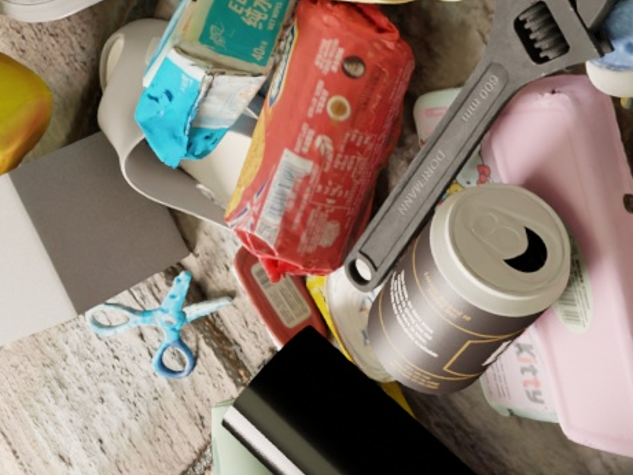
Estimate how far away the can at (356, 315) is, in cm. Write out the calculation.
Edge pixels: (345, 266), (374, 380)
Actual size across the line of sight ≈ 7.2 cm
Size in the image = √((374 − 345)² + (380 − 266)²) = 118 px
Focal length ≈ 1260 px
Distance = focal length × actual size / size in the image = 1260 × 7.2 / 118 = 76.9 cm
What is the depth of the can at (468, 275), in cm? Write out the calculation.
Edge pixels: (382, 367), (548, 203)
Actual size across the line of sight ≈ 12.2 cm
Size in the image = √((548 − 382)² + (367 − 203)²) = 233 px
Distance = focal length × actual size / size in the image = 1260 × 12.2 / 233 = 66.0 cm
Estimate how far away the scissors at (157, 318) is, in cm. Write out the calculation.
Edge pixels: (90, 309), (194, 371)
Actual size across the line of sight ≈ 9.3 cm
Size in the image = √((194 − 90)² + (371 − 309)²) = 121 px
Distance = focal length × actual size / size in the image = 1260 × 9.3 / 121 = 96.8 cm
